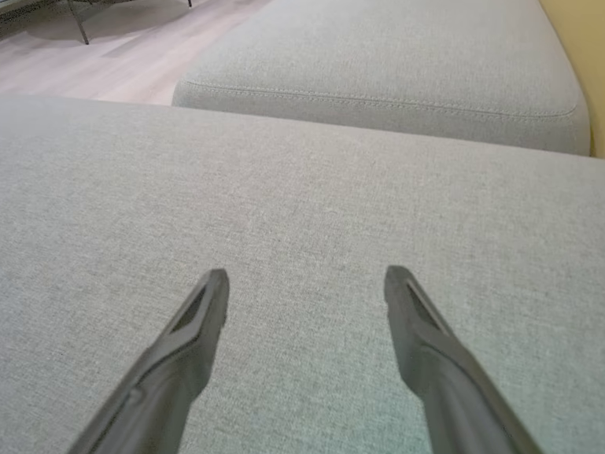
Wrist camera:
Where along the depth axis is pixel (288, 374), counting from the camera? In inches, please. Number only. -> 6.2
Give the depth of pixel (35, 356) relative to the camera. In inches, please. Number only. -> 6.8
How much distance separates the camera from pixel (298, 271)? In inches, please. Number only. -> 7.9
Distance of pixel (49, 300) relative to pixel (577, 428)? In inches, please. Number only. -> 9.5
Distance of pixel (35, 356) relative to pixel (302, 49)? In inches, please. Number only. -> 19.4
Does pixel (577, 428) lie beyond 2.3 inches of the camera? (yes/no) -> yes
i need the depth for pixel (302, 49)
In inches, please. Number only. -> 21.4
